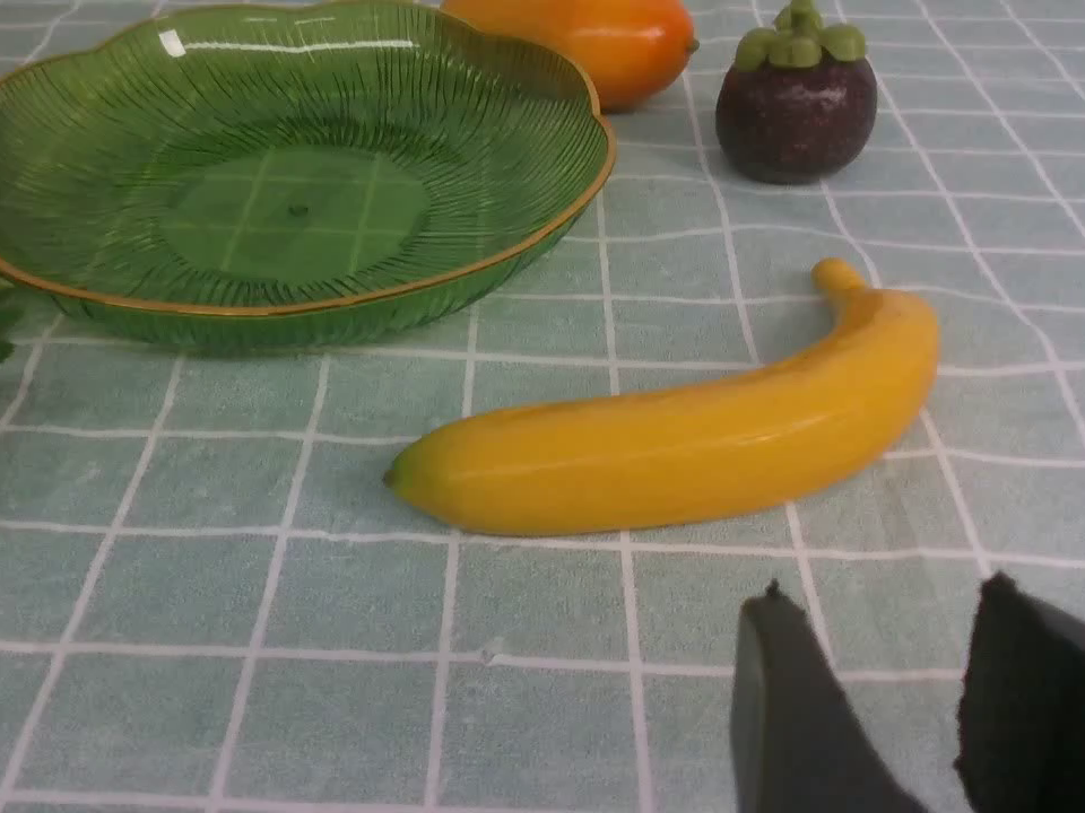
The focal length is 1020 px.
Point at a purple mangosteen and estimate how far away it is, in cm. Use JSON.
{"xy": [795, 102], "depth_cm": 40.4}
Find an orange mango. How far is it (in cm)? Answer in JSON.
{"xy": [602, 45], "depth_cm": 44.8}
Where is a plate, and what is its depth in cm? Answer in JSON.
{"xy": [286, 204], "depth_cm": 41.7}
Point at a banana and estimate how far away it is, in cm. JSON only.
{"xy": [682, 442], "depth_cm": 27.0}
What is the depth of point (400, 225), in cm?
40.7
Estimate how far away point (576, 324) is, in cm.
35.8
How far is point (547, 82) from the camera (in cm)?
42.6
